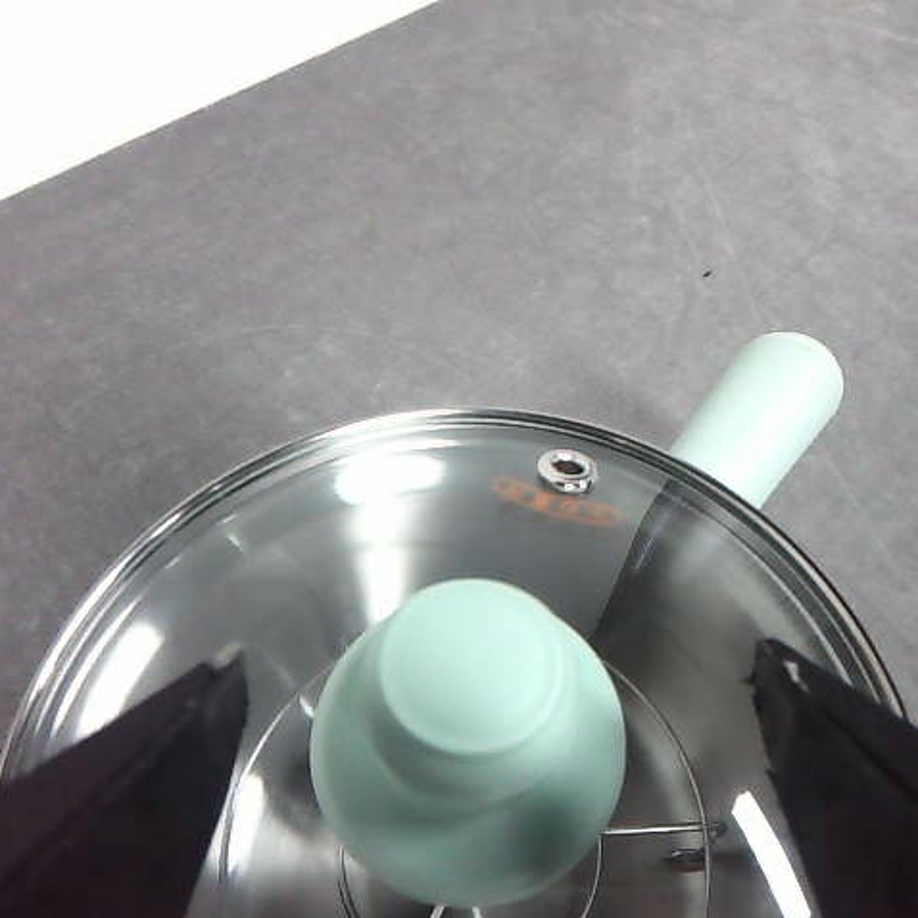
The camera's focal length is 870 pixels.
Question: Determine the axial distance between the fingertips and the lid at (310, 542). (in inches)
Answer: 2.6 inches in the pointing direction.

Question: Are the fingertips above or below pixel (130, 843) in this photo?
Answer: The fingertips appear above pixel (130, 843) in the photo.

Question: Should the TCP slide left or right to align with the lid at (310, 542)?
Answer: Left, that's it.

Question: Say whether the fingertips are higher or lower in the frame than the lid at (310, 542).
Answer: In the frame, the fingertips appear lower than the lid at (310, 542).

